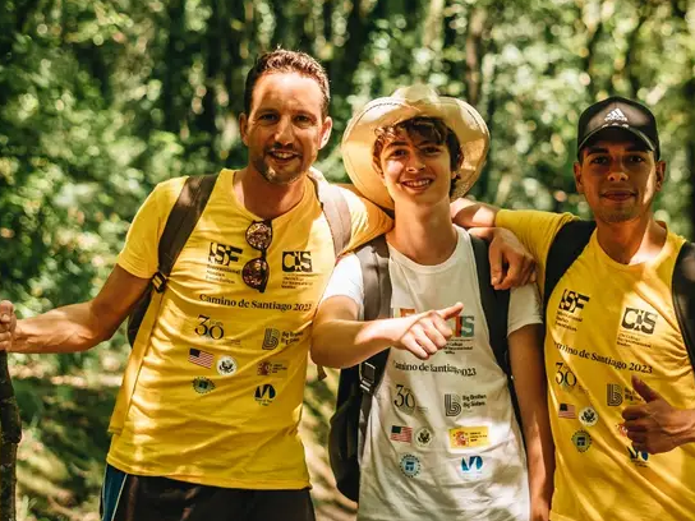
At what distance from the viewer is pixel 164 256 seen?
3.87m

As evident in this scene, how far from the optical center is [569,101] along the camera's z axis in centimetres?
1925

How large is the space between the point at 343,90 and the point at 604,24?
12.3 meters

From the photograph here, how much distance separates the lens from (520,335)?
3665 millimetres

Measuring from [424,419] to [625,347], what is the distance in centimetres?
73

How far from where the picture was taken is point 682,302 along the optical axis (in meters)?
3.38

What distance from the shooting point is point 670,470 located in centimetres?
336

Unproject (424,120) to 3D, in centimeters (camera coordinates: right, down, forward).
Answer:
(28, -51, 371)

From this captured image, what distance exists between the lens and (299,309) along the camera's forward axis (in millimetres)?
3833

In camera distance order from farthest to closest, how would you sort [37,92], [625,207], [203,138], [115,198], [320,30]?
[320,30] → [203,138] → [115,198] → [37,92] → [625,207]

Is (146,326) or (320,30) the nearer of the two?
(146,326)

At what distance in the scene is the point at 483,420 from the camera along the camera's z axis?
3585 mm

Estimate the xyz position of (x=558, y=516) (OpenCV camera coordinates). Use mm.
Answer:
(718, 868, 3473)

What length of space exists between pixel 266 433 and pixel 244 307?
0.46 metres

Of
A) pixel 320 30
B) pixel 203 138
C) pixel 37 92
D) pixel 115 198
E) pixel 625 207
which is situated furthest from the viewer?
pixel 320 30

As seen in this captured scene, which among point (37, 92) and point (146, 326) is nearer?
point (146, 326)

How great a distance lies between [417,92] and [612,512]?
1650 mm

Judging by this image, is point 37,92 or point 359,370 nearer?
point 359,370

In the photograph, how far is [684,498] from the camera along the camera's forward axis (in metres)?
3.33

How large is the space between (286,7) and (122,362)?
28.1 ft

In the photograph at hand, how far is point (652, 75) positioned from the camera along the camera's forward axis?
27985mm

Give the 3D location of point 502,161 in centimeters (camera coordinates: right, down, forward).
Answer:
(352, -224, 2304)

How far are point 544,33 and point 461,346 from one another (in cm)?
1956
